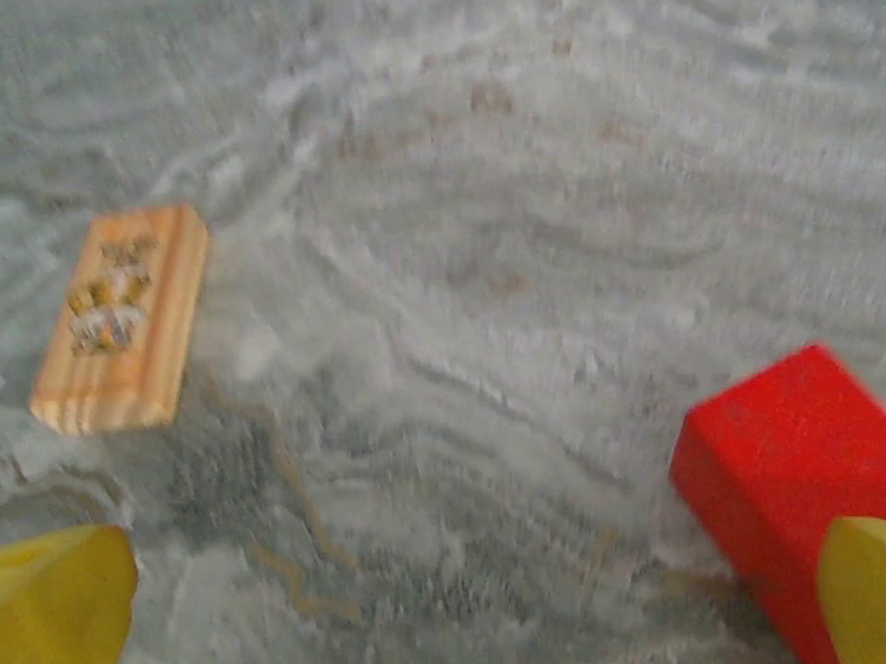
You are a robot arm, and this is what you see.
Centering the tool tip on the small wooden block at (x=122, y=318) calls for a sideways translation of 9 centimeters to the left.
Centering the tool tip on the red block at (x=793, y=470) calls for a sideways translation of 5 centimeters to the right.
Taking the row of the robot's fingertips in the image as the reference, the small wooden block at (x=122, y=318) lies above it.
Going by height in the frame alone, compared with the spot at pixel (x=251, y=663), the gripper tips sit higher.
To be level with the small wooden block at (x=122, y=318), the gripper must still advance 8 centimeters.
